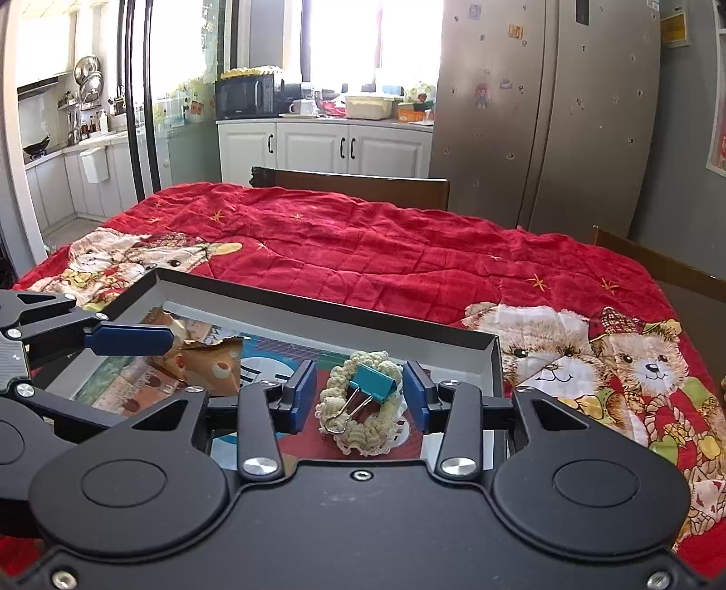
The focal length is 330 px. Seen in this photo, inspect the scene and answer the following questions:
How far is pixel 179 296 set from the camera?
294mm

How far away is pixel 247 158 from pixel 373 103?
2.708ft

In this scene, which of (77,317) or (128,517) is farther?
(77,317)

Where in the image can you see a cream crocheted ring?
[363,429]

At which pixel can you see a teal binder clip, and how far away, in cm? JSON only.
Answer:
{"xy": [373, 384], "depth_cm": 20.1}

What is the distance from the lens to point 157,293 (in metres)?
0.29

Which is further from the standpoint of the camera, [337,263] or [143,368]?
[337,263]

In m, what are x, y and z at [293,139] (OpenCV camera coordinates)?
(-0.374, -0.819, 1.746)

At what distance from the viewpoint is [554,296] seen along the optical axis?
1.128 feet

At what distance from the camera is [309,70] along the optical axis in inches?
76.33

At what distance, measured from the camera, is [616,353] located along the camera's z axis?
0.858 feet

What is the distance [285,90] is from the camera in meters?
1.74

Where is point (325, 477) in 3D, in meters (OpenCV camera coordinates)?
(-0.006, 0.034, 0.054)

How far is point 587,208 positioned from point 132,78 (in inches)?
88.31

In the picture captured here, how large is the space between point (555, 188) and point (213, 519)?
54.95 inches

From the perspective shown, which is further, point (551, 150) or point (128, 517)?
point (551, 150)

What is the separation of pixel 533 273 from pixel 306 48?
7.379ft

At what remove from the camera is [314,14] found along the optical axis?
5.660 feet

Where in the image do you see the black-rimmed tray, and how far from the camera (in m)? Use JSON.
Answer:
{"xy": [326, 313], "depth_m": 0.264}

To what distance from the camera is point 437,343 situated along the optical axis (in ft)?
0.81
